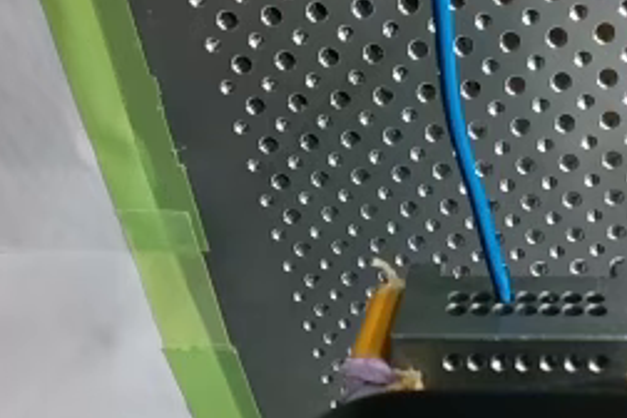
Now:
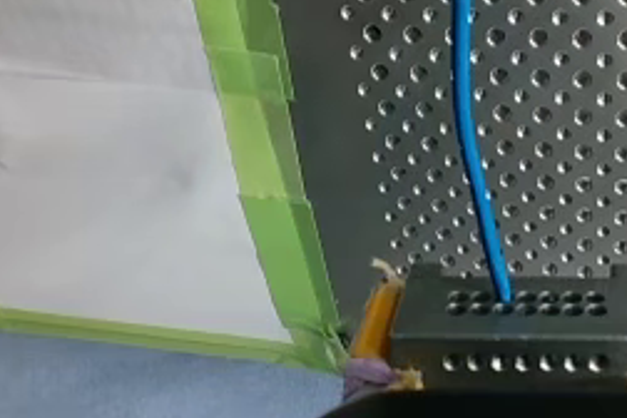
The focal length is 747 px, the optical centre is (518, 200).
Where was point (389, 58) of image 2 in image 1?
[300, 203]
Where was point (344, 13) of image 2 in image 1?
[251, 166]
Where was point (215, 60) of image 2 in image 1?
[126, 222]
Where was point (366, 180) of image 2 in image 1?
[291, 320]
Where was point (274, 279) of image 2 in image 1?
out of view
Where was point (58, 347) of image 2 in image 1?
out of view
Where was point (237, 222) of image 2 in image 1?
[163, 376]
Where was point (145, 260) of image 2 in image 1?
out of view
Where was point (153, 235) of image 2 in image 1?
[77, 397]
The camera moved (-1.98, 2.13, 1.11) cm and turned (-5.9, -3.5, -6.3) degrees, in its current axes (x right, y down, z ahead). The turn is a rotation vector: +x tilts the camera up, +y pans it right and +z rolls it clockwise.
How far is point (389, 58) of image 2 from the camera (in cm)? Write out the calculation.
Same point in image 1: (300, 203)
Lens distortion: small
With the camera's turn undone = (300, 203) rotated by (5.9, 3.5, 6.3) degrees = (353, 105)
Parallax in y = 105 - 58 = 47 px
Pixels from centre = 105 - 200 = -95 px
Depth = (focal length * move down - pixels from centre * move ahead) / parallax = (747 * 2.13 - (-95) * 1.11) / 47 = (1591.11 - (-105.45)) / 47 = 1696.56 / 47 = 36.1 cm
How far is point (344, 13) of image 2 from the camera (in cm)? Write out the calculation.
Same point in image 1: (251, 166)
Lens distortion: small
With the camera's turn undone = (251, 166) rotated by (5.9, 3.5, 6.3) degrees = (308, 63)
Parallax in y = 63 - 13 = 50 px
Pixels from centre = 63 - 200 = -137 px
Depth = (focal length * move down - pixels from centre * move ahead) / parallax = (747 * 2.13 - (-137) * 1.11) / 50 = (1591.11 - (-152.07)) / 50 = 1743.18 / 50 = 34.9 cm
